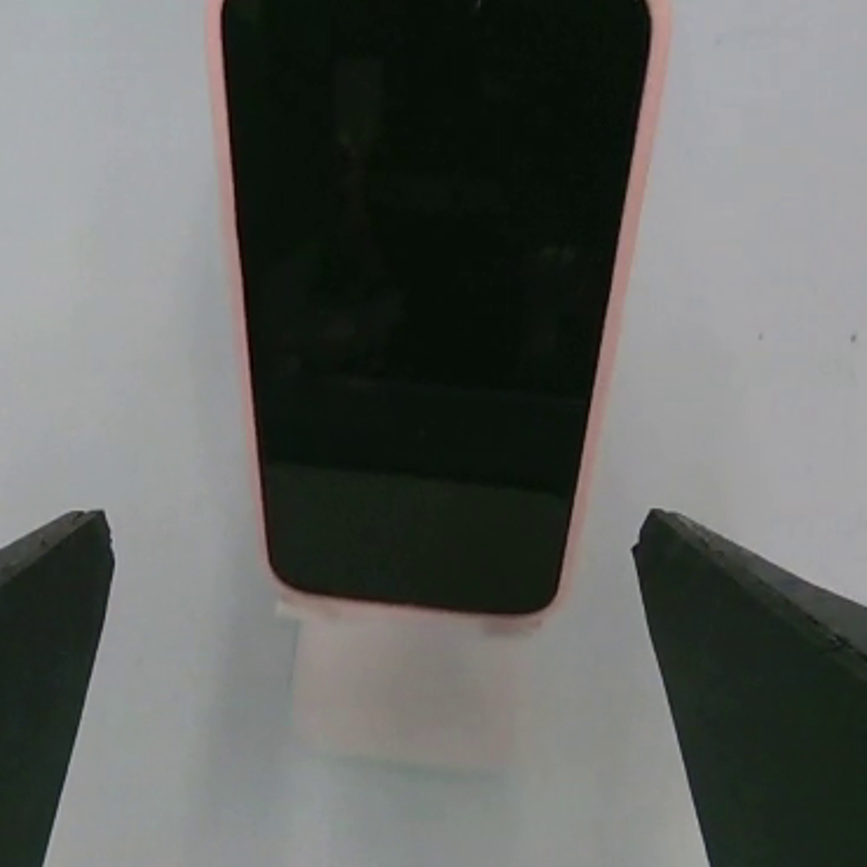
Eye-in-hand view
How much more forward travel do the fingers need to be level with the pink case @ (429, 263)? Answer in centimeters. For the fingertips to be even with the pink case @ (429, 263), the arm must advance 5.2 centimeters.
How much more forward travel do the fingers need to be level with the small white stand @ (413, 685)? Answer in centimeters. For the fingertips to be even with the small white stand @ (413, 685), the arm must advance 2.9 centimeters.
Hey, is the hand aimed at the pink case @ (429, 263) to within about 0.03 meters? Yep.
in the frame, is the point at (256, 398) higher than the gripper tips Yep.
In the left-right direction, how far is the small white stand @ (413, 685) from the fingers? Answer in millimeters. The lateral move that lines the hand up with the small white stand @ (413, 685) is 11 millimeters right.
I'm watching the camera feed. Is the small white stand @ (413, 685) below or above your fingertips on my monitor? The small white stand @ (413, 685) appears below the fingertips in the picture.
